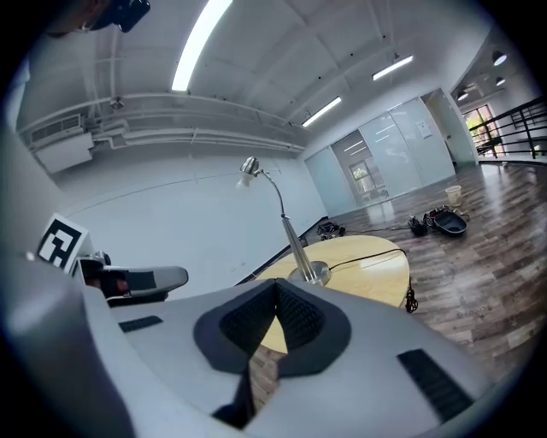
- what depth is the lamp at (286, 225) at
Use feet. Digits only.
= 1.3
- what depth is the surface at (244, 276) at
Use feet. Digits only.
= 7.4
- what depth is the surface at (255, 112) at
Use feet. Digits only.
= 9.8
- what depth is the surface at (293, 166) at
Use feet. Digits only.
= 14.8
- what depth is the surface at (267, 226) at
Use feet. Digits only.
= 9.8
